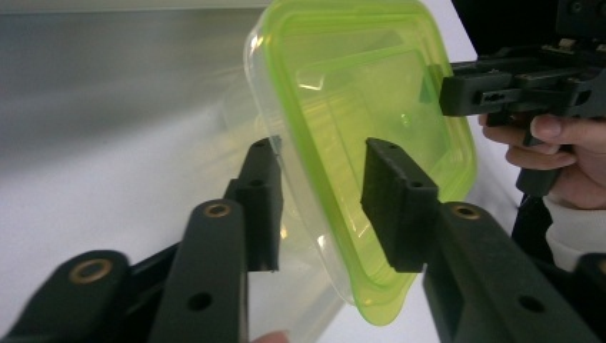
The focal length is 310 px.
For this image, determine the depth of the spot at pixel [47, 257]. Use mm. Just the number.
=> 90
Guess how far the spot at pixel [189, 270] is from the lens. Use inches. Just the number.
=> 2.2
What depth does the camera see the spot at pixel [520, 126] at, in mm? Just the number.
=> 217
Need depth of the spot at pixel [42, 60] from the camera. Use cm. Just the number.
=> 10.3
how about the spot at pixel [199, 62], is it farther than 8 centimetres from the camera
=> Yes.
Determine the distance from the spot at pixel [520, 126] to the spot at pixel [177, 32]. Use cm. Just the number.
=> 22.7
